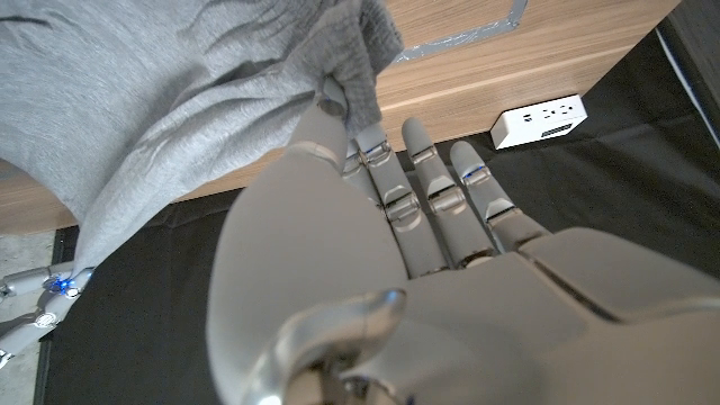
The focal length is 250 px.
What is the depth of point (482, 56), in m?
0.353
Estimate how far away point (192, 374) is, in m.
0.562
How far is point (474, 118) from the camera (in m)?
0.502
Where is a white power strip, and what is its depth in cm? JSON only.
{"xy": [533, 123], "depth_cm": 47.8}
